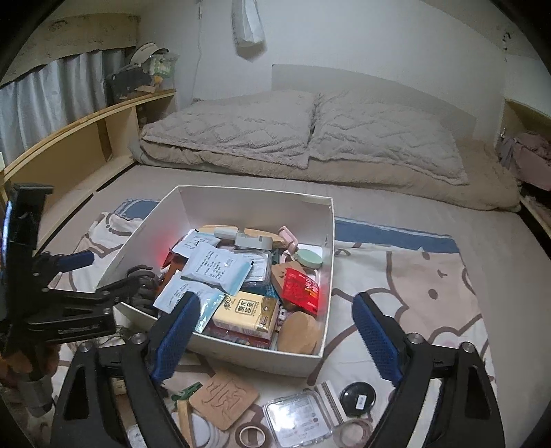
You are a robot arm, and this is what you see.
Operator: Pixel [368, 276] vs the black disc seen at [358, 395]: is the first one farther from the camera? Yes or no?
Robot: yes
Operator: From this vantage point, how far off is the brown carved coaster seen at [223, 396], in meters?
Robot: It's roughly 0.174 m from the lens.
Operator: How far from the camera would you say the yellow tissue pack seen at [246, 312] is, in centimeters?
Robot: I'd estimate 20.7 cm.
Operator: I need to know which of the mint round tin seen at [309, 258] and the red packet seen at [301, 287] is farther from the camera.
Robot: The mint round tin is the farther one.
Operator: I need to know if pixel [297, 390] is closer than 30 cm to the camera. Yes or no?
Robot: yes
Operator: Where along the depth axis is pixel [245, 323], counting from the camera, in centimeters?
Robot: The depth is 19.8 cm.
